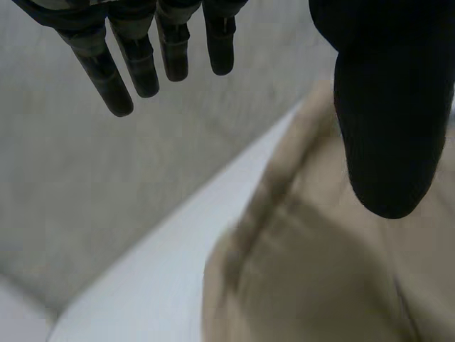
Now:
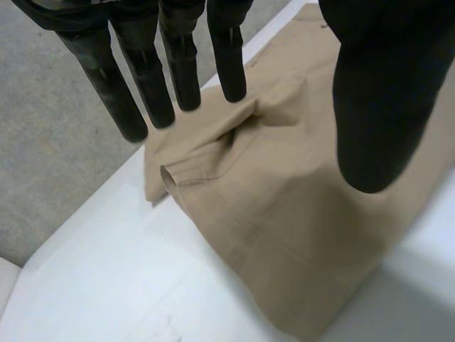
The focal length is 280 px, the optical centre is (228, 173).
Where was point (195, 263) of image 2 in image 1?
out of view
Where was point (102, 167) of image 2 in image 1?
[143, 224]
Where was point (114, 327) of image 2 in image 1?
out of view
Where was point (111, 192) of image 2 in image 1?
[149, 255]
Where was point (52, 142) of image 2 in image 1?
[99, 198]
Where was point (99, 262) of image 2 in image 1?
out of view
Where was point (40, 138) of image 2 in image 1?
[88, 194]
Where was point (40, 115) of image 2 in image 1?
[91, 172]
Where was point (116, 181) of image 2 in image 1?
[155, 242]
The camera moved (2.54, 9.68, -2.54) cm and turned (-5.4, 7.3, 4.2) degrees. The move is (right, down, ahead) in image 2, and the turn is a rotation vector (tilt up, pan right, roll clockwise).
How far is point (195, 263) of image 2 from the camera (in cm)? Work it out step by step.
In image 1: out of view, so can't triangulate
Estimated depth ~ 32.1 cm
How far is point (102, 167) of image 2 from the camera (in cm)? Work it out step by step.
In image 1: (143, 224)
Lens distortion: small
Corrected for the turn = (143, 224) rotated by (5.4, -7.3, -4.2) degrees = (107, 206)
Disparity in y = 206 - 167 = 39 px
Pixels from centre = 206 - 173 = 33 px
Depth = (focal length * move down - pixels from centre * move ahead) / disparity = (280 * 9.68 - 33 * (-2.54)) / 39 = (2710.4 - (-83.82)) / 39 = 2794.22 / 39 = 71.6 cm
